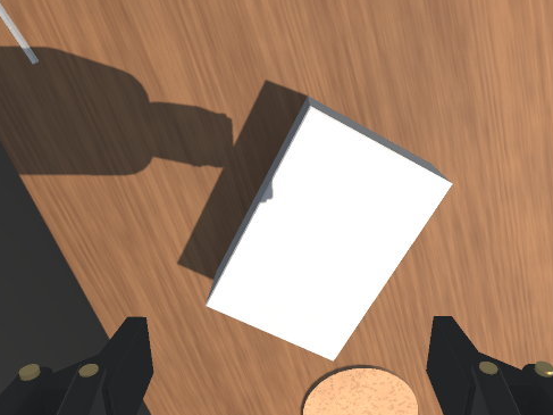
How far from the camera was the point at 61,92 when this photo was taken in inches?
11.56

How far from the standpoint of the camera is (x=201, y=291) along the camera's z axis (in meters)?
0.34

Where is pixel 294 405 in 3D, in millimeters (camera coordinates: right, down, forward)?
(15, 160, 369)

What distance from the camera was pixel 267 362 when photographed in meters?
0.36

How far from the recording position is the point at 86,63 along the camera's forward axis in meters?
0.29

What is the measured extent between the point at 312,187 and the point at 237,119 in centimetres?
7.2

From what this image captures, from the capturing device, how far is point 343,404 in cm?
36.2

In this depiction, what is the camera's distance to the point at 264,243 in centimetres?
27.0

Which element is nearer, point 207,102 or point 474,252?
point 207,102

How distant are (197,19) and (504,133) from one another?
202 mm

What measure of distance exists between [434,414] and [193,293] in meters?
0.22

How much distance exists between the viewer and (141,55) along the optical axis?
284 mm

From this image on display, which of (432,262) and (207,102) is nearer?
(207,102)

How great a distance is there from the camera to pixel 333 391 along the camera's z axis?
1.176 ft

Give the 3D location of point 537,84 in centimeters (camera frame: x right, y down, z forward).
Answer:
(16.1, -7.5, 28.0)

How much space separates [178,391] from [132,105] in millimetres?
222
